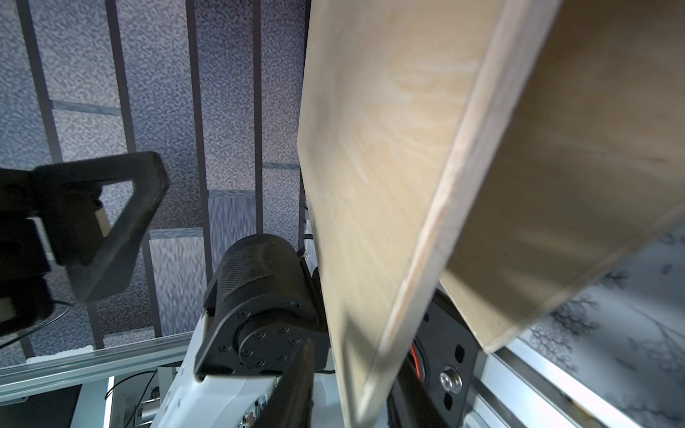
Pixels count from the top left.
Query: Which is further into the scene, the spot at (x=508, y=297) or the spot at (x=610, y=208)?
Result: It's the spot at (x=508, y=297).
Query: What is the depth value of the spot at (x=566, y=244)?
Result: Looks like 3.8 inches.
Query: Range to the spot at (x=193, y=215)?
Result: It's roughly 16.4 inches from the lens.
